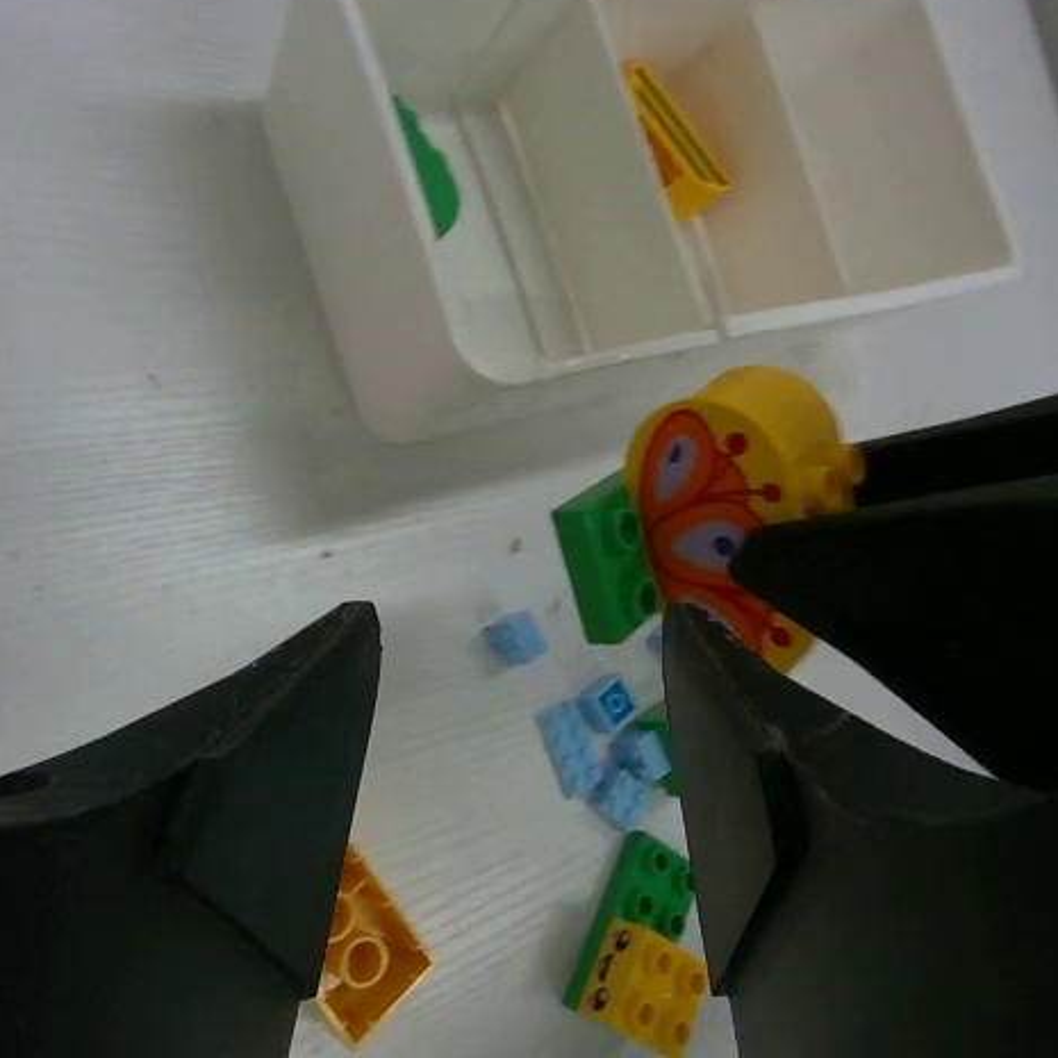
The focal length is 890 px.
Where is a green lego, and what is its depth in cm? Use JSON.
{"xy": [599, 533], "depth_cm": 18.5}
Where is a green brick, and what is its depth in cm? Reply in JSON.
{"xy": [649, 726], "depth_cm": 32.3}
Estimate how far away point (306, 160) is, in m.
0.273
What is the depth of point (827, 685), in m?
0.398
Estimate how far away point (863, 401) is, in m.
0.455
